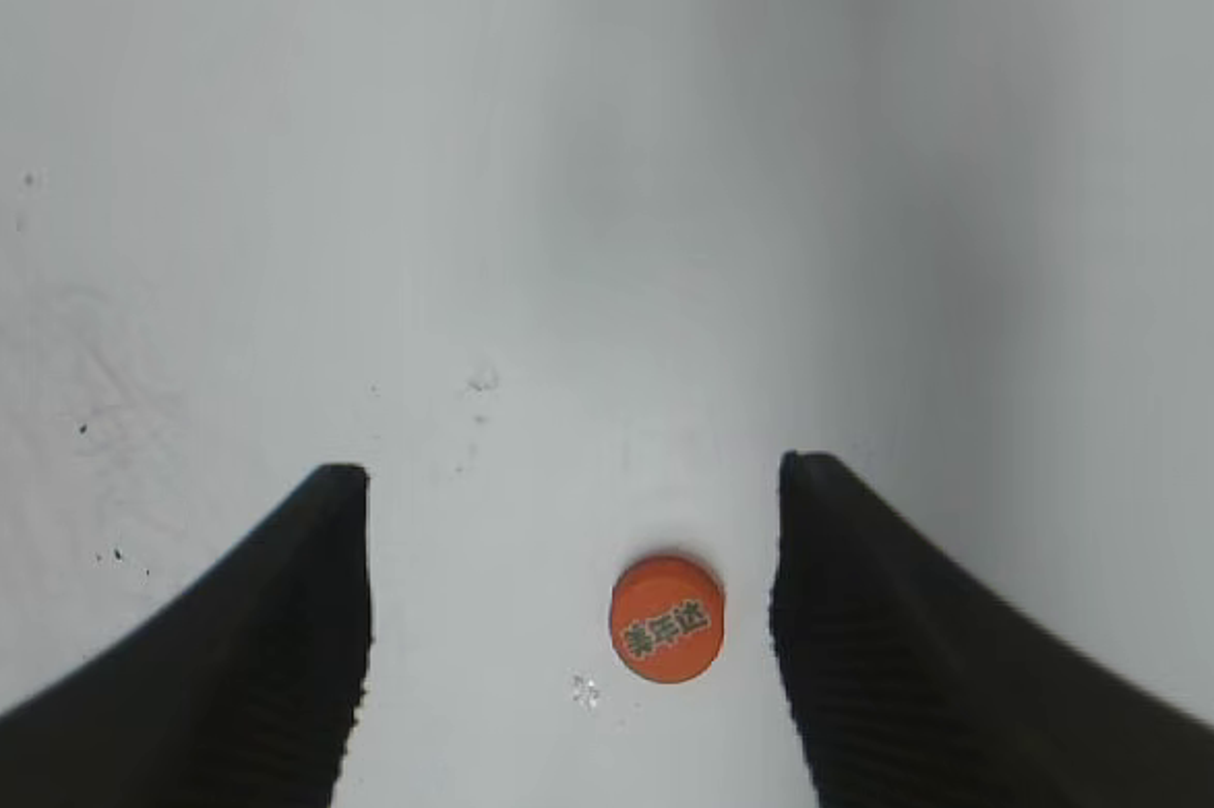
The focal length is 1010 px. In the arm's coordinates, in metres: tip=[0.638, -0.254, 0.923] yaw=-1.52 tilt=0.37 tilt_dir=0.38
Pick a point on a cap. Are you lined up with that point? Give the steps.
Cap: at (664, 623)
Spot straight below the gripper: (631, 379)
Error right in the picture ≈ 0.009 m
Error up in the picture ≈ -0.060 m
Picture right, in the arm's axes = (cos(yaw), sin(yaw)) = (cos(-1.52), sin(-1.52)) = (0.051, -0.999)
Picture up, in the arm's axes = (-sin(yaw), cos(yaw)) = (0.999, 0.051)
Move = error right × picture right + error up × picture up = 0.009 × (0.051, -0.999) + (-0.060) × (0.999, 0.051) = (-0.059, -0.012) m
New position = tip + move = (0.638, -0.254) + (-0.059, -0.012) = (0.579, -0.266) m
Distance to move = √((-0.059)² + (-0.012)²) = 0.060 m
Lined up (within 0.02 m)? 0.060 ≥ 0.02, so no
